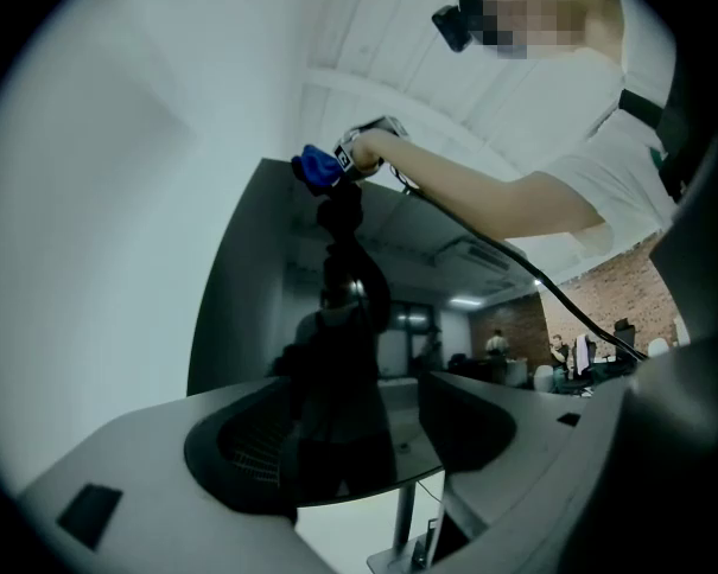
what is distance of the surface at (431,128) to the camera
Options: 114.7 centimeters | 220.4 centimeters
114.7 centimeters
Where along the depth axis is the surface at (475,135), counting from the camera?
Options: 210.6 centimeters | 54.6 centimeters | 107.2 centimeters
107.2 centimeters
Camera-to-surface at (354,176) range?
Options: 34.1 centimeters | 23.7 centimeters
34.1 centimeters
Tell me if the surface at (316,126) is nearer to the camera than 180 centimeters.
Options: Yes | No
Yes
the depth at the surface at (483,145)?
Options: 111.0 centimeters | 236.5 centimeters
111.0 centimeters
